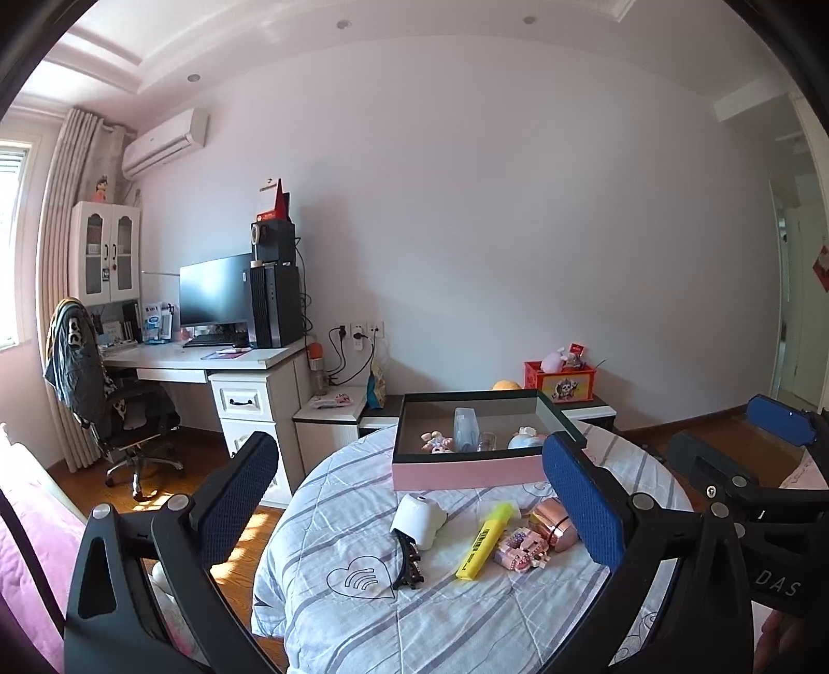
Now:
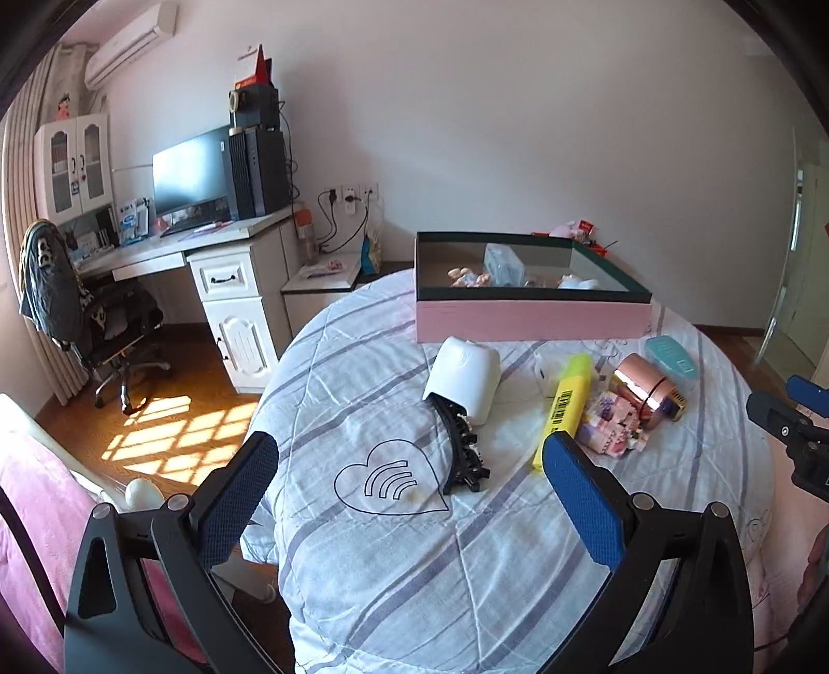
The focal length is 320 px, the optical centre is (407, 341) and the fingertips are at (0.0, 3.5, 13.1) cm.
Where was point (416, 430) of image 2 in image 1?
[382, 551]
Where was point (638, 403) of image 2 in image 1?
[547, 533]
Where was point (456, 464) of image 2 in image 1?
[403, 572]
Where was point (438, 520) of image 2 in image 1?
[387, 603]
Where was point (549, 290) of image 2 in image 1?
[495, 452]
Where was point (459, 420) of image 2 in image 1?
[410, 546]
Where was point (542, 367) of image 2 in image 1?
[479, 510]
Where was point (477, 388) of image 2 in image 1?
[423, 528]
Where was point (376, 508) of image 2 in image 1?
[350, 593]
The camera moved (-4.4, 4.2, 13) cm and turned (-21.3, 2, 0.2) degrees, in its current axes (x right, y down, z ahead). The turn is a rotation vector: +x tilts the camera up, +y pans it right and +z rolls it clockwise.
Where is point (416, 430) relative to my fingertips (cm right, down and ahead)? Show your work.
In image 1: (382, 551)
Lens distortion: too large to triangulate
Depth by eye ≈ 21.9 cm
Right of the camera = (x - centre x) × depth / focal length = (416 - 407) × 21.9 / 320 = 0.6 cm
Down from the camera = (y - centre y) × depth / focal length = (430 - 341) × 21.9 / 320 = 6.1 cm
From the fingertips = (right, down, depth) - fingertips = (0.6, 6.1, 21.9) - (0.0, 3.5, 13.1) = (0.6, 2.6, 8.8) cm
Between the fingers? no
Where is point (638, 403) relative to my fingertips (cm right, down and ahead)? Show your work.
In image 1: (547, 533)
Lens distortion: too large to triangulate
Depth by eye ≈ 19.8 cm
Right of the camera ≈ 17.9 cm
Down from the camera ≈ 4.8 cm
From the fingertips = (right, down, depth) - fingertips = (17.9, 4.8, 19.8) - (0.0, 3.5, 13.1) = (17.9, 1.3, 6.7) cm
Between the fingers? no
